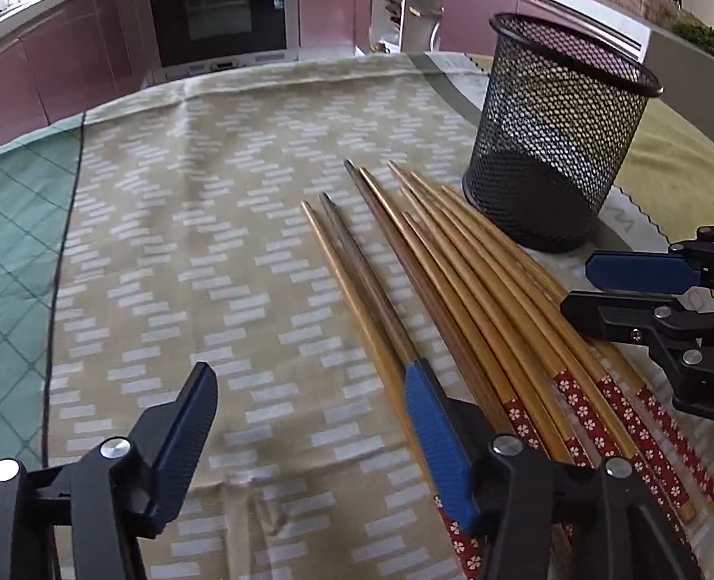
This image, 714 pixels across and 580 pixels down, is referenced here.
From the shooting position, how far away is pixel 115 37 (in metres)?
1.300

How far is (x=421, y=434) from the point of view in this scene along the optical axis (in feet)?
0.340

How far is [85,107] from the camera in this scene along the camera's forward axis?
1.023 m

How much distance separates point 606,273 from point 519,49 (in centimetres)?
11.0

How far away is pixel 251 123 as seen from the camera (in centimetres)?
24.6

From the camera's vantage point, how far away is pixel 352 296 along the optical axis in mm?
164

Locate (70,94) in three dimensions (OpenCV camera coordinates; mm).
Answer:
(-871, -602, 900)

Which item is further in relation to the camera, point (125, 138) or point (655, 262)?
point (125, 138)

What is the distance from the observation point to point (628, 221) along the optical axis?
217 millimetres

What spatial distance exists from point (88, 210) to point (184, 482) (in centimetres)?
18.1

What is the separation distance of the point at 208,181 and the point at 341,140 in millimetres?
88

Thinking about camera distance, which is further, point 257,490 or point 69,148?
point 69,148

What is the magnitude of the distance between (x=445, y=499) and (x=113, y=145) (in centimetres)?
27.2

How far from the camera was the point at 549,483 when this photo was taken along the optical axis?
0.215 feet

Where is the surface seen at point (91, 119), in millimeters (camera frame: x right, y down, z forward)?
(-192, -124, 228)

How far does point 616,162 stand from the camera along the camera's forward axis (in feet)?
0.521

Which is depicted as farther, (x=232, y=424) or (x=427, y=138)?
(x=427, y=138)

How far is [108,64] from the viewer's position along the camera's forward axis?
4.035ft

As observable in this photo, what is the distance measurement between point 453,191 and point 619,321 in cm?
11.6

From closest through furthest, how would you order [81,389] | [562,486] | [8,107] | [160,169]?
1. [562,486]
2. [81,389]
3. [160,169]
4. [8,107]

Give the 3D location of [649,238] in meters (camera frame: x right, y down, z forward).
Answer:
(0.190, -0.029, 0.208)

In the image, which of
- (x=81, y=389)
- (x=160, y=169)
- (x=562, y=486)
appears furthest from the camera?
(x=160, y=169)

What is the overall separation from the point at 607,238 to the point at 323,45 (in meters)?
2.424
